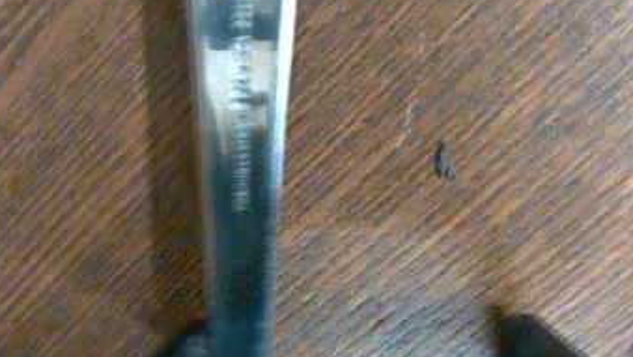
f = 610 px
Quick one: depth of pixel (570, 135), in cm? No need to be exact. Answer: Around 9 centimetres
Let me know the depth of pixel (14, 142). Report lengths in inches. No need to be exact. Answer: Around 4 inches
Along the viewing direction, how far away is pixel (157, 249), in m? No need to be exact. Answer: Around 0.10 metres
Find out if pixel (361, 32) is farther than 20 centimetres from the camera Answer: Nope
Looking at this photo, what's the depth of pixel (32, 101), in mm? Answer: Around 94 millimetres
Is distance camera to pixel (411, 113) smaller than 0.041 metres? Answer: Nope
